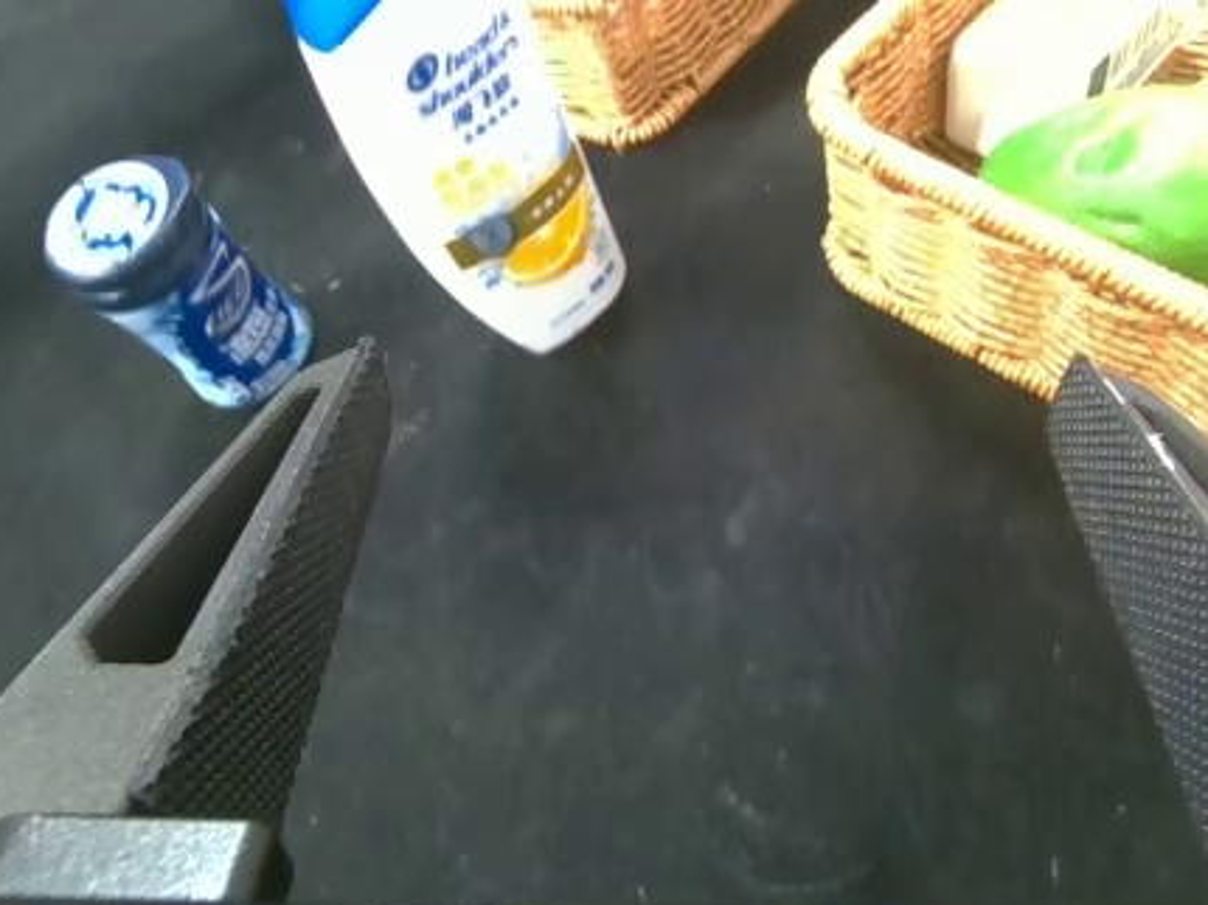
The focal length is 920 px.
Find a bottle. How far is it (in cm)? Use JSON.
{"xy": [405, 7], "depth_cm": 20.8}
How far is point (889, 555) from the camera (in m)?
0.253
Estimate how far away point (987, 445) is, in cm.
26.2
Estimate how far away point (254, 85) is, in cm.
42.6
